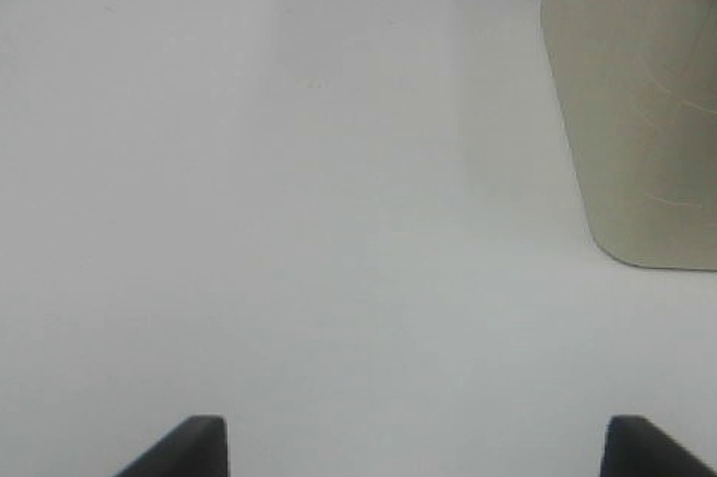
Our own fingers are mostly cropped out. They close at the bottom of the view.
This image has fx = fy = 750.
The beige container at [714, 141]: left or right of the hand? right
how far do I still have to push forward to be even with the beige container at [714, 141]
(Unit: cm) 29.9
